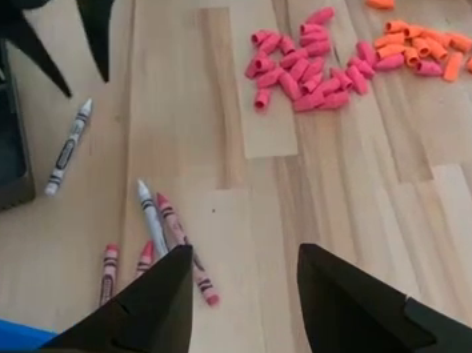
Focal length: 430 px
**In the camera view, which horizontal direction from the pink crayon located at x=166, y=208 is the gripper in? Return JSON.**
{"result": "right"}

**Which way should the gripper move sideways to line up with the magenta crayon located at x=112, y=253, left or right? Return JSON.**
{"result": "left"}

**Moving 80 millimeters along the pointing direction, do the gripper's fingertips undershoot the magenta crayon located at x=112, y=253? Return JSON.**
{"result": true}

